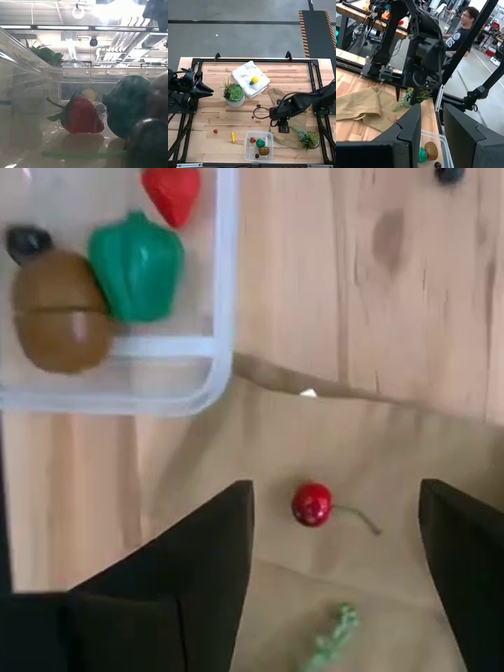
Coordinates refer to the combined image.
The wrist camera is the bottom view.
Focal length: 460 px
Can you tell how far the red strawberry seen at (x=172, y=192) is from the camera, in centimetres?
24.7

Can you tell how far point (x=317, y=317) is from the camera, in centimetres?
26.1

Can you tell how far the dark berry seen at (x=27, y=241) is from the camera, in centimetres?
27.9

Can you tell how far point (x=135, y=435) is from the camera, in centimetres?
29.3

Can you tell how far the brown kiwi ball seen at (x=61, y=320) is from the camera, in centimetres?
25.2

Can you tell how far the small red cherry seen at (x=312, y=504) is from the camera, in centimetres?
25.2

